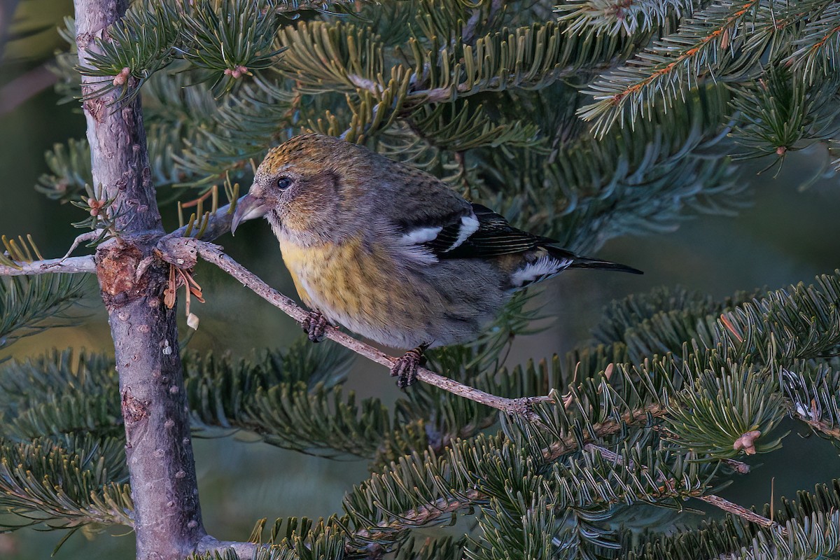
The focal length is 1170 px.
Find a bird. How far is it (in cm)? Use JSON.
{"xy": [392, 248], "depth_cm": 44.2}
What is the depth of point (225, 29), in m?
0.32
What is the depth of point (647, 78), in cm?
32.6
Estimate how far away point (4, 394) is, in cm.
41.4
